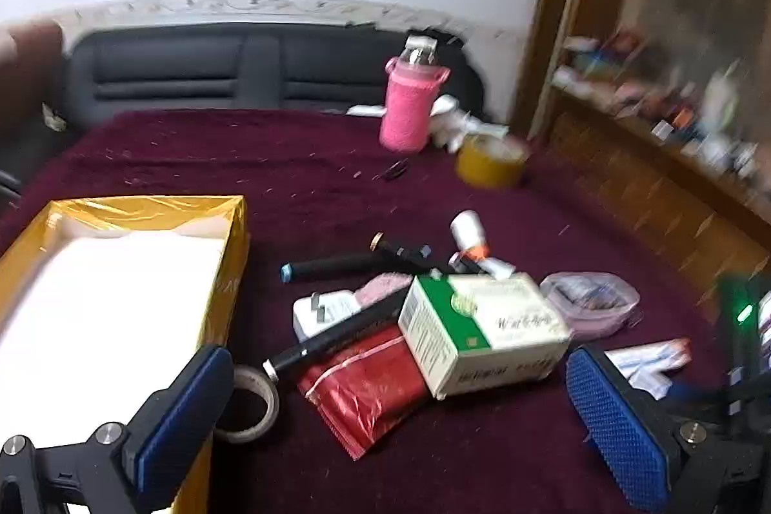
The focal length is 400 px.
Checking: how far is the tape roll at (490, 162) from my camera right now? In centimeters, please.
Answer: 57.6 cm
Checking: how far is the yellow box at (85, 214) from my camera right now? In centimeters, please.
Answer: 30.5 cm
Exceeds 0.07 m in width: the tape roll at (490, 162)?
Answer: yes
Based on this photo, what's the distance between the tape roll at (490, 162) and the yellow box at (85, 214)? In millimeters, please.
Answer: 532 mm
